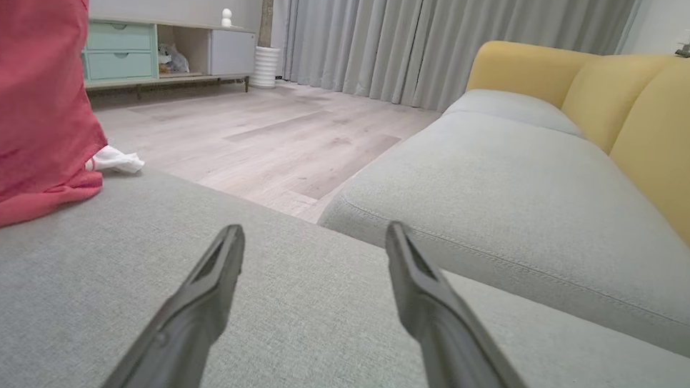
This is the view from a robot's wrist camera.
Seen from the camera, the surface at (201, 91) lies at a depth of 9 feet.
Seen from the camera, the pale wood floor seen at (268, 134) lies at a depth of 6 feet.
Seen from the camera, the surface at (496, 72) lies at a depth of 8 feet.
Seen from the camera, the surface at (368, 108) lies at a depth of 10 feet.
